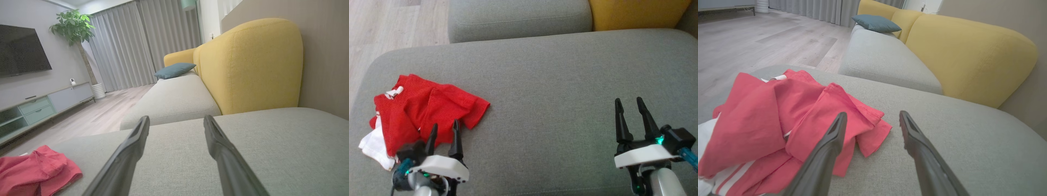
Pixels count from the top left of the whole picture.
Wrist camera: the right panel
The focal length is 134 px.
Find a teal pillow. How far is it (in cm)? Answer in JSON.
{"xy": [876, 23], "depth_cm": 150.9}
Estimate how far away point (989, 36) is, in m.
0.579
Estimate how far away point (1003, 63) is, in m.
0.564
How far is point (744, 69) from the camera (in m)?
0.938
